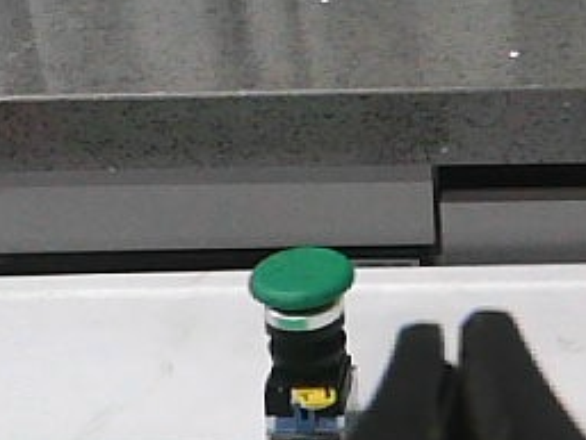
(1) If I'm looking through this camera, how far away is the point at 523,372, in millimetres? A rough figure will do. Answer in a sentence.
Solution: The estimated depth of the point at 523,372 from the camera is 100 mm.
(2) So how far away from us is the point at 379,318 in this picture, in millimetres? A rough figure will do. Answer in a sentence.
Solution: The point at 379,318 lies at roughly 532 mm from the camera.
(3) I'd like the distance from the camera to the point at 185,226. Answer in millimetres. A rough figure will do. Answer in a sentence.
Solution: The point at 185,226 lies at roughly 590 mm from the camera.
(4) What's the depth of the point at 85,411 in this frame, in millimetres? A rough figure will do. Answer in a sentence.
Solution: The distance from the camera to the point at 85,411 is 492 mm.
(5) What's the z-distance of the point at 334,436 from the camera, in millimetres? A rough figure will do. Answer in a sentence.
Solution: The camera is separated from the point at 334,436 by 430 mm.
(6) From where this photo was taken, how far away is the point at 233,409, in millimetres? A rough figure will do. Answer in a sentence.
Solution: Relative to the camera, the point at 233,409 sits at a depth of 482 mm.
